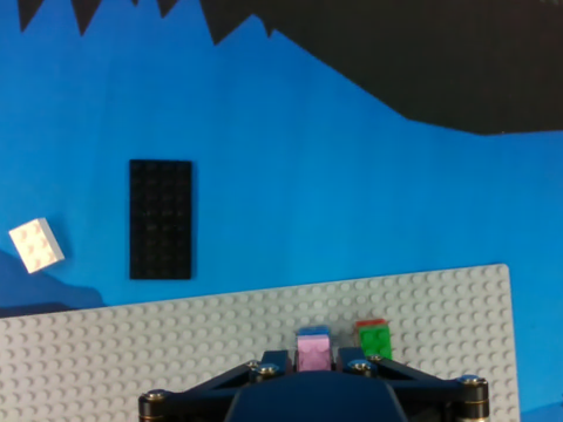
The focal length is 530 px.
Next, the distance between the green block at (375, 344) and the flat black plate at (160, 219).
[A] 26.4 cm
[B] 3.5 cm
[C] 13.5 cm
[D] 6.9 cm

[C]

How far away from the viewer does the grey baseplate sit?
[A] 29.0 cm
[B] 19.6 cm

[A]

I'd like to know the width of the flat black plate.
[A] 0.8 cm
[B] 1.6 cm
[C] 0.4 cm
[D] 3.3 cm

[D]

